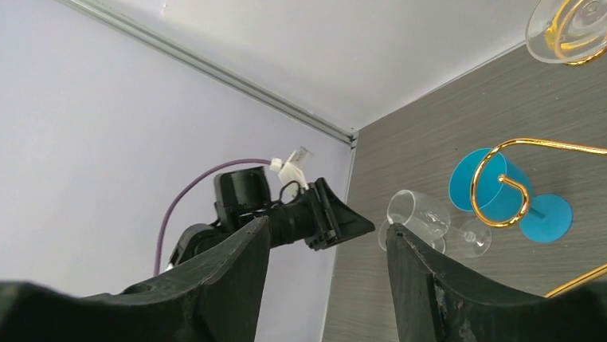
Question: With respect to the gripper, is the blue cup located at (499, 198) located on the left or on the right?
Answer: Right

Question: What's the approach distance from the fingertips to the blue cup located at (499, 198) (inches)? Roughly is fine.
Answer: 7 inches

